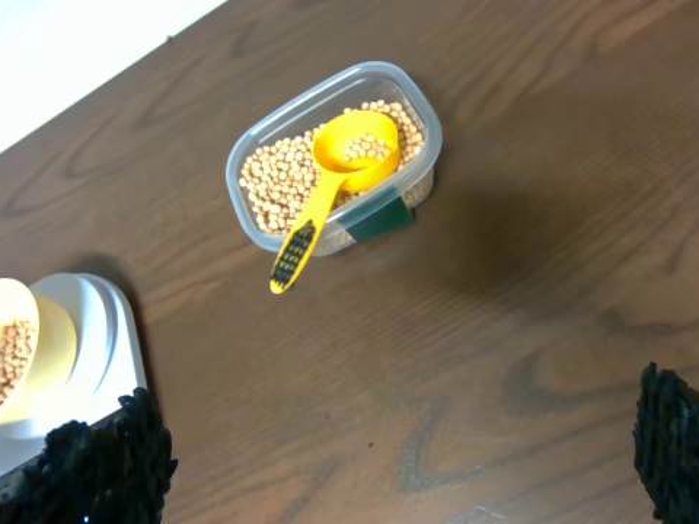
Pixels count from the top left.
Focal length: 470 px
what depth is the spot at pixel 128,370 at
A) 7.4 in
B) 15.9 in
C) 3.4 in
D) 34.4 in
B
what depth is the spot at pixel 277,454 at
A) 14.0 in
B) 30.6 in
A
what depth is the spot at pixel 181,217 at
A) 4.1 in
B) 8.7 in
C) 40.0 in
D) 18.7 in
D
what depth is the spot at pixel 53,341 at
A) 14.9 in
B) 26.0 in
A
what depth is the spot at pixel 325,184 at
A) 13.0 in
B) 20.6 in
A
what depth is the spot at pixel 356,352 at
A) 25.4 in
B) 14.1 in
B
